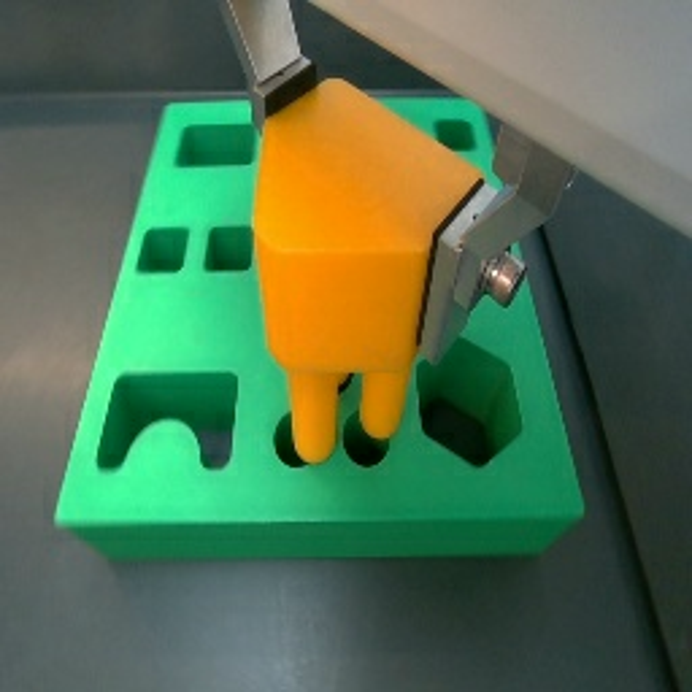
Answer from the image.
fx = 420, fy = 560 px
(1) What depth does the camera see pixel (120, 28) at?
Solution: 37.0 centimeters.
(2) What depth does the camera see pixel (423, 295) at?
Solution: 12.1 centimeters.
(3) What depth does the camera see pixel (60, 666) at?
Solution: 20.0 centimeters.
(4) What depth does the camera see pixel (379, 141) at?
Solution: 13.1 centimeters.
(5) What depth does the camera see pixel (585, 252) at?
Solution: 27.7 centimeters.
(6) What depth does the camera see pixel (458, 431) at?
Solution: 25.1 centimeters.
